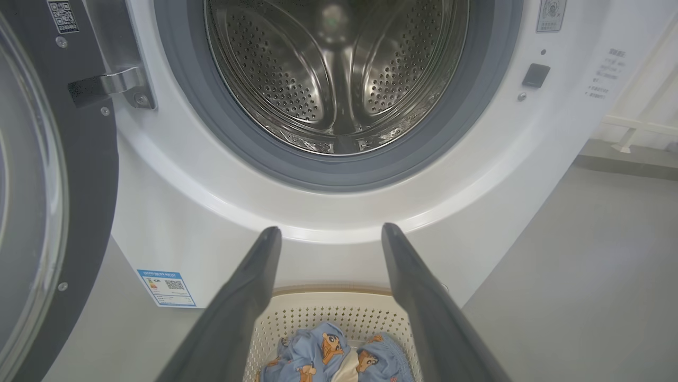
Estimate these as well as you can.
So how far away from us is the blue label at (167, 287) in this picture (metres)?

~0.432 metres

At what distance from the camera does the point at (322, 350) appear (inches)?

~15.2 inches

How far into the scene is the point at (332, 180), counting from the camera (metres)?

~0.336 metres

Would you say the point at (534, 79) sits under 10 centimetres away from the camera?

No

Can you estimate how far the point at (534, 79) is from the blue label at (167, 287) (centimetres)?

~59.3 centimetres

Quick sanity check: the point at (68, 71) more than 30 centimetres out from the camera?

No

